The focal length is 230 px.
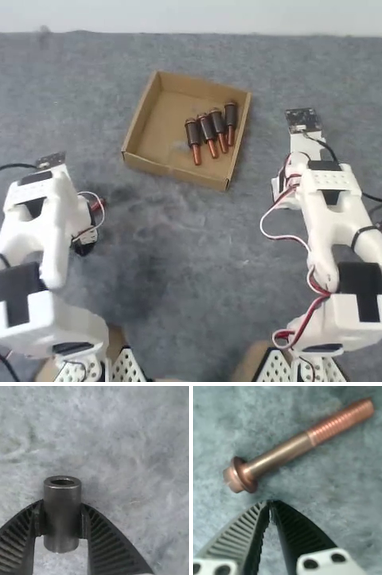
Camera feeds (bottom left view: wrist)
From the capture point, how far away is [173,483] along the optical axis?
0.436ft

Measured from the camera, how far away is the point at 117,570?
0.273 ft

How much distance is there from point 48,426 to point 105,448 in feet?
0.11

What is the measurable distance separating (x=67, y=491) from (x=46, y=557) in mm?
52

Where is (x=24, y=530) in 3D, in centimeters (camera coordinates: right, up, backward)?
(-3.1, -2.2, -10.1)

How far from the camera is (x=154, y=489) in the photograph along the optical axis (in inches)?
5.24

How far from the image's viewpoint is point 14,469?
12.3cm

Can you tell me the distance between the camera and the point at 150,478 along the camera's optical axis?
13.1 centimetres

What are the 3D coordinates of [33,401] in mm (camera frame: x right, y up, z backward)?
(-32, 41, -115)

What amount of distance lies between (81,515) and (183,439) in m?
0.07

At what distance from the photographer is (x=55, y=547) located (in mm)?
118

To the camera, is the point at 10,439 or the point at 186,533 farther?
the point at 186,533

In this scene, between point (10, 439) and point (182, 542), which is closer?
point (10, 439)

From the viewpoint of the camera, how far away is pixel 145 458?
128 millimetres

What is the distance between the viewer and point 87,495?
0.430ft

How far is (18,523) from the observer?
104mm

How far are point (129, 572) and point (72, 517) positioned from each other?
43mm

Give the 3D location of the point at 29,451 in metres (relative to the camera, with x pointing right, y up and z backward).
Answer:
(-0.035, 0.016, -0.121)

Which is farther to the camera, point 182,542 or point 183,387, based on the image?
point 182,542

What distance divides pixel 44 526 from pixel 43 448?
41 millimetres

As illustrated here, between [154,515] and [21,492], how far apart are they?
0.08 metres
